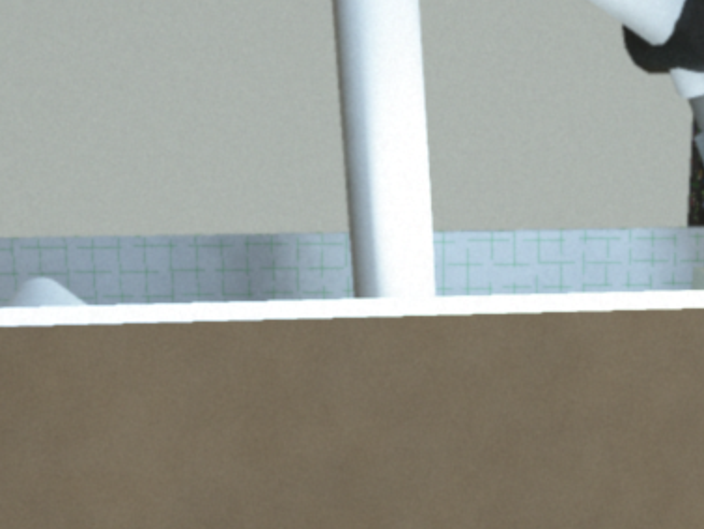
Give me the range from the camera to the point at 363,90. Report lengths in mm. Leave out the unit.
1031
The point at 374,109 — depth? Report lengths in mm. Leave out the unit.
1031
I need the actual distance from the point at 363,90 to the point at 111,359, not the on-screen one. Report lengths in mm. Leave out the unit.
797
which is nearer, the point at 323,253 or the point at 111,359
point at 111,359
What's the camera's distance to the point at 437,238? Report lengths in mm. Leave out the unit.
1544
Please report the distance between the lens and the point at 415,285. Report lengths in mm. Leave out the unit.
1065
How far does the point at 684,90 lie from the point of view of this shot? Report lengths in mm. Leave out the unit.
1238
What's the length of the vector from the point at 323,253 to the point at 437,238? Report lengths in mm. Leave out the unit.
162
